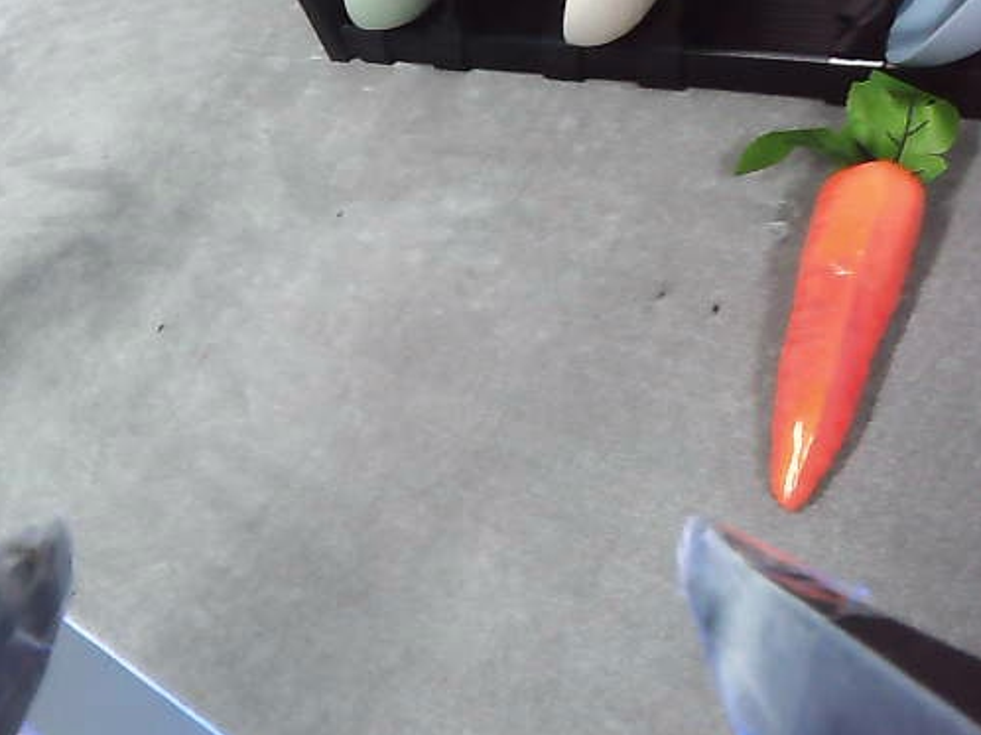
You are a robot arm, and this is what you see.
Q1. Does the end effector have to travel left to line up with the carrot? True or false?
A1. false

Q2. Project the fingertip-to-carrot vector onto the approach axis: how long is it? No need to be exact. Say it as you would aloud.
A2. ten inches

